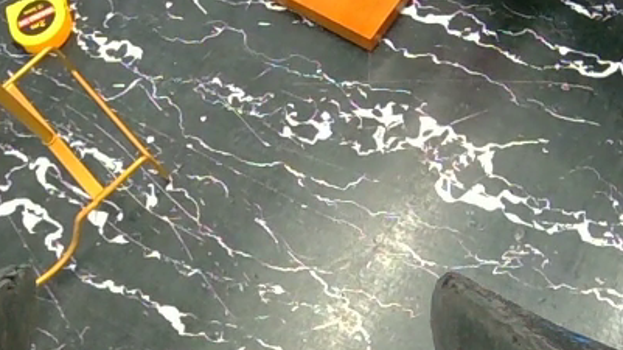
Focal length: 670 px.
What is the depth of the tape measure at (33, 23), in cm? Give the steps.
Actual size ≈ 5.8 cm
Edges: (10, 29), (69, 14)
Apparent size = √((69 - 10)² + (29 - 14)²) = 61 px
Distance = focal length · actual size / apparent size = 670 · 5.8 / 61 = 63.7 cm
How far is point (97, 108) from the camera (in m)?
0.601
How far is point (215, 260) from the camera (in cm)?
53.1
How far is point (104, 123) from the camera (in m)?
0.594
